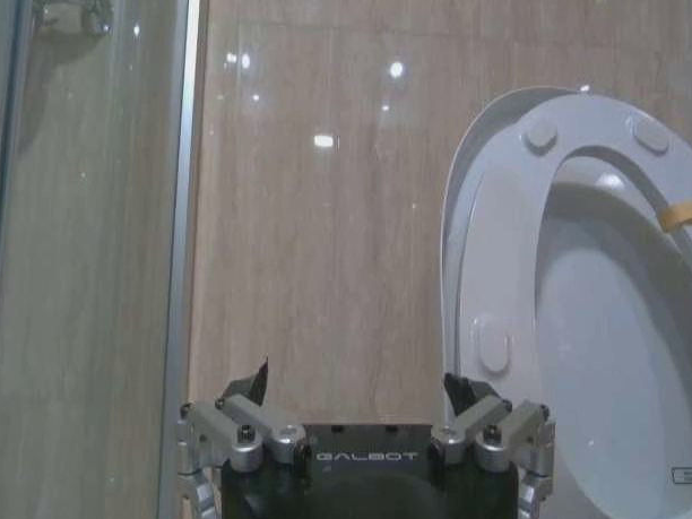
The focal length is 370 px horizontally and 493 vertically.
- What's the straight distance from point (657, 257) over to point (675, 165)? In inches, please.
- 3.2 in
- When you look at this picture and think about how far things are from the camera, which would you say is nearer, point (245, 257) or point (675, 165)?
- point (675, 165)
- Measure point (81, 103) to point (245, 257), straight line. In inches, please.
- 15.5 in
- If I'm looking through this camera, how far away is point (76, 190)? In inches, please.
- 25.5 in
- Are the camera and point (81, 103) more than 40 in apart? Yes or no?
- no
